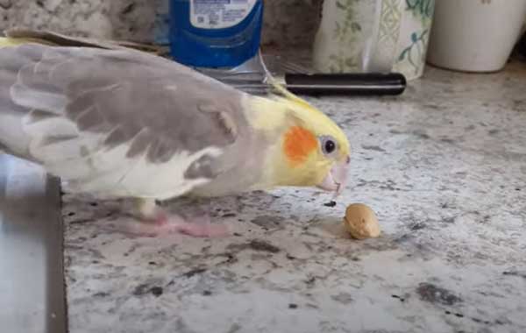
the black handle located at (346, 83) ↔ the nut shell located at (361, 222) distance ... 18 cm.
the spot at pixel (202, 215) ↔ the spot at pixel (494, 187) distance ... 14 cm.
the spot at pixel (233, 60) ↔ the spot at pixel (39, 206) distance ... 20 cm.
